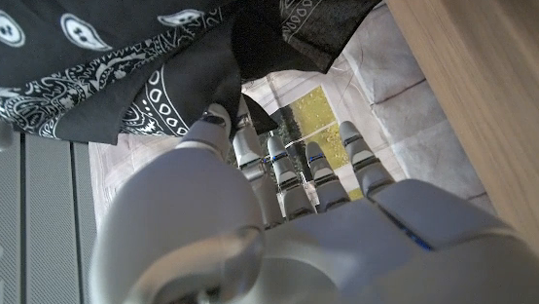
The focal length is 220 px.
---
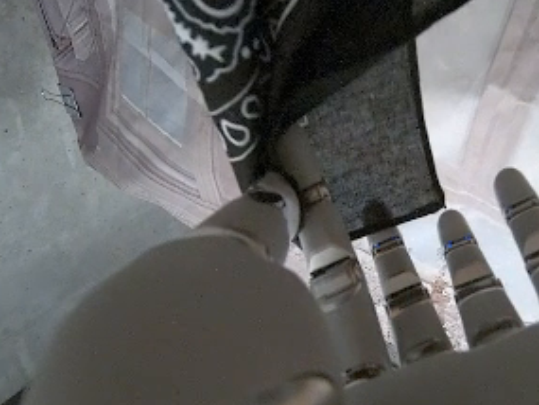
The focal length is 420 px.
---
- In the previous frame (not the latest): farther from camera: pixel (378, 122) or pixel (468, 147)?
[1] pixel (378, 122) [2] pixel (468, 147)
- [1] pixel (378, 122)
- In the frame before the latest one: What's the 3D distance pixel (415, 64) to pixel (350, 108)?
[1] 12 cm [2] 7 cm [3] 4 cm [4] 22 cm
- [1] 12 cm
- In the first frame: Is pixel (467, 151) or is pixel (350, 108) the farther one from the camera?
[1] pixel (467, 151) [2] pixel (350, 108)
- [2] pixel (350, 108)
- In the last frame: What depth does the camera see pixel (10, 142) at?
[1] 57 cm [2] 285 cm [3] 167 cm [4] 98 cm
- [4] 98 cm
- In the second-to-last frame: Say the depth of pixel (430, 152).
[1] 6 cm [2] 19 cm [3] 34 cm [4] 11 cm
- [3] 34 cm
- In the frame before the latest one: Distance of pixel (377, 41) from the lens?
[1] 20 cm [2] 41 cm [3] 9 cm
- [2] 41 cm
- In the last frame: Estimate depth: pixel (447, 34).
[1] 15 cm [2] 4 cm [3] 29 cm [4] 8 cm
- [3] 29 cm
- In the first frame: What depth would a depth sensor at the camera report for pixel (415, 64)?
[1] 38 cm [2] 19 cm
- [1] 38 cm
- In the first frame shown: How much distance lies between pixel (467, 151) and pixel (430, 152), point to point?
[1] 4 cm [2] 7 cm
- [1] 4 cm
